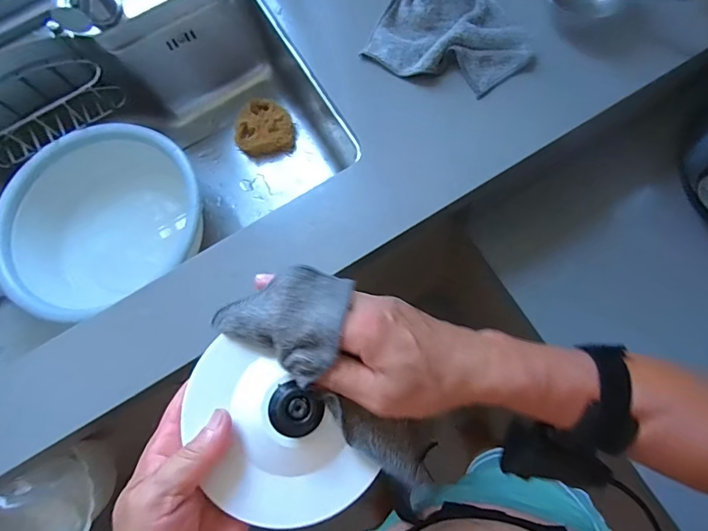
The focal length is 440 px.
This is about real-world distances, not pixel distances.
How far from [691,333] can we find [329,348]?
0.741m

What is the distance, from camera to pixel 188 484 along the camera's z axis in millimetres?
271

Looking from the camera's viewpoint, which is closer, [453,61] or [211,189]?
[453,61]

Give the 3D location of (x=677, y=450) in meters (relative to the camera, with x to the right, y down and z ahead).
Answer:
(0.210, 0.120, 0.270)

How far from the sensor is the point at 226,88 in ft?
2.762

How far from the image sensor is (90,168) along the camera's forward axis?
0.792 metres

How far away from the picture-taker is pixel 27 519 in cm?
59.5

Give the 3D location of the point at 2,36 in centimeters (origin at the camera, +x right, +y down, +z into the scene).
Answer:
(-51.3, -33.7, 68.9)

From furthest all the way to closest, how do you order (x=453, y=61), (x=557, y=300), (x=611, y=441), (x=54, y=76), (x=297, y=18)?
(x=557, y=300)
(x=54, y=76)
(x=297, y=18)
(x=453, y=61)
(x=611, y=441)

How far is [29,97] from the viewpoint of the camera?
758 millimetres

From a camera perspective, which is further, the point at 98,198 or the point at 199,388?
the point at 98,198

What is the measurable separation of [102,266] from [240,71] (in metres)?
0.425

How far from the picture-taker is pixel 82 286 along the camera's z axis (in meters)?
0.764

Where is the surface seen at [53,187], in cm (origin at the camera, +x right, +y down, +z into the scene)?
(-49.0, -12.9, 76.8)

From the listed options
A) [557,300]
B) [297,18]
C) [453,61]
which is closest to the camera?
[453,61]

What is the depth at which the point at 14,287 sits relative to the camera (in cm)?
69.3

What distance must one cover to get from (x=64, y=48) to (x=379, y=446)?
795mm

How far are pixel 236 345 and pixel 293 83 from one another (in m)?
0.621

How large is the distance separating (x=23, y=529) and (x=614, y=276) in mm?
990

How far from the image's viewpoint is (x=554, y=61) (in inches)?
22.35

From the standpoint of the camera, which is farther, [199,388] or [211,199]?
[211,199]

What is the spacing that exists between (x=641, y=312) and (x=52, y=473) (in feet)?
3.079

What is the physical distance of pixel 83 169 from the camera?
2.581 ft
